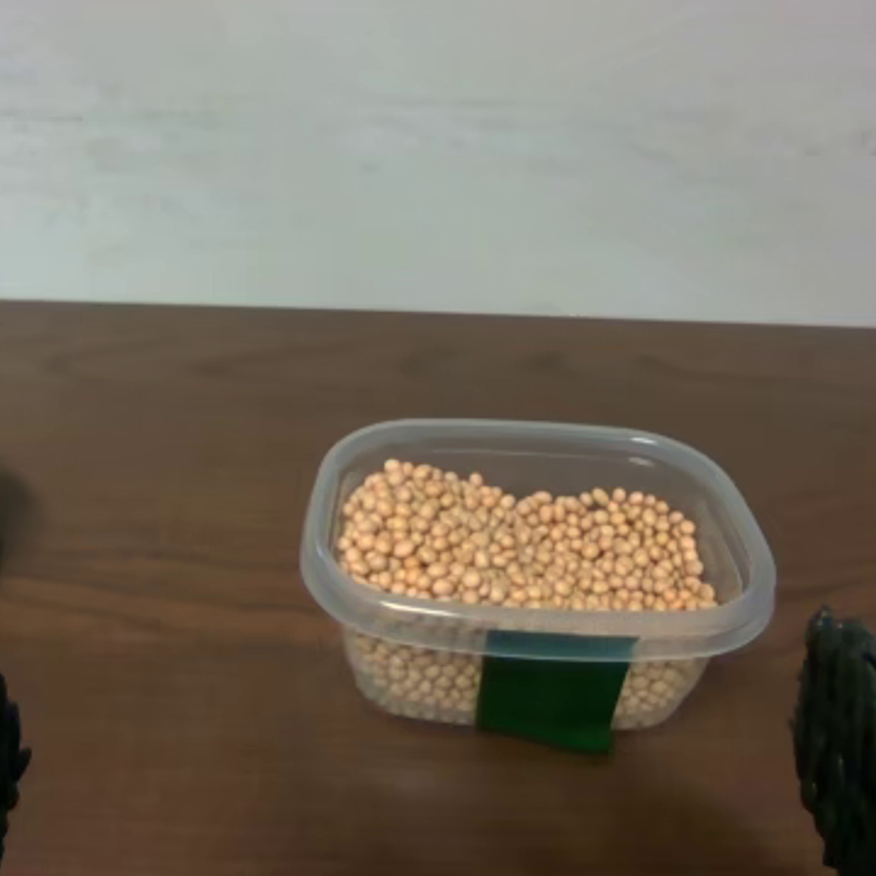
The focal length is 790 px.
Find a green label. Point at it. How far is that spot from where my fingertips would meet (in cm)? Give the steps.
Where the fingertips would meet: pixel (384, 723), depth ≈ 9.5 cm
Green label: pixel (548, 697), depth ≈ 27.1 cm
Forward = object depth − fingertip depth = 27.1 − 9.5 = 17.6 cm
Right of the fingertips ≈ 5.6 cm
Down from the fingertips ≈ 5.6 cm
Straight-line distance = √(forward² + right² + down²) = √(17.6² + 5.6² + 5.6²) = 19.3 cm
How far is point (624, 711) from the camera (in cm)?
28.0
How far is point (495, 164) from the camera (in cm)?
56.3
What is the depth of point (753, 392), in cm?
52.8
